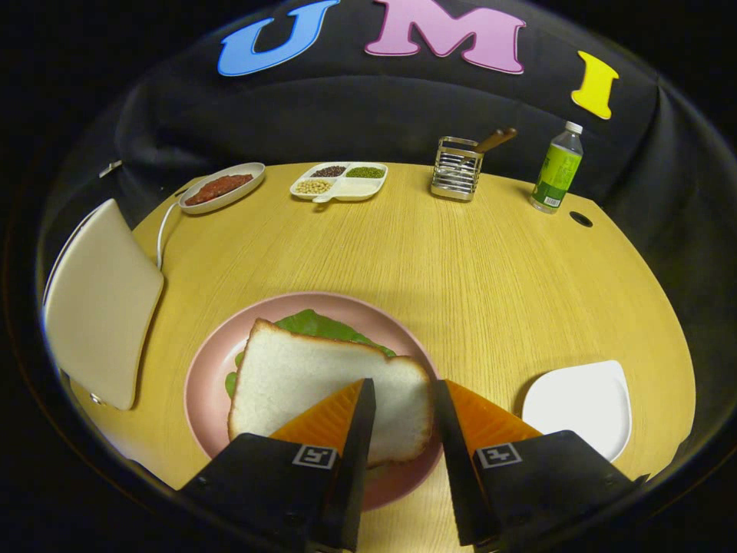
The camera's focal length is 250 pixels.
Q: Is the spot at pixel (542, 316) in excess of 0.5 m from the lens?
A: No
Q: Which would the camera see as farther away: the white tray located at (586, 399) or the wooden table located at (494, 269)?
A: The wooden table
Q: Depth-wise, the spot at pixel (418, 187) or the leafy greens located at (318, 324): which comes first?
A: The leafy greens located at (318, 324)
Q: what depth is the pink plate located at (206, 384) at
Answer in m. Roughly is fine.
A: Roughly 0.16 m
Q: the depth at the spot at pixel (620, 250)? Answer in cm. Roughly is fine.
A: Roughly 30 cm
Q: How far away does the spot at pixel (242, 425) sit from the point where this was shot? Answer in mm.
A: Roughly 112 mm
